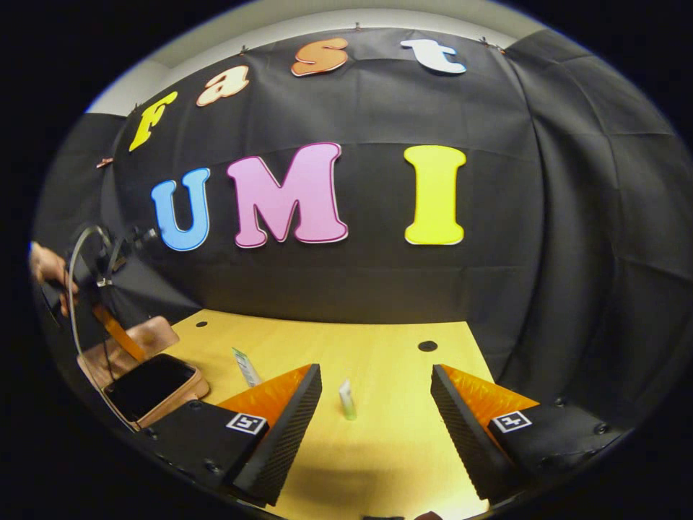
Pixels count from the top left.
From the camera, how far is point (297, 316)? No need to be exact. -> 0.77m
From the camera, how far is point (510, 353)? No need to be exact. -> 0.64m
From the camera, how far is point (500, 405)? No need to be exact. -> 0.07m
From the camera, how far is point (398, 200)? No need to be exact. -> 0.57m
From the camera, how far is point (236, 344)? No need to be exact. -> 0.64m
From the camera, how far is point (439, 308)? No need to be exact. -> 0.64m
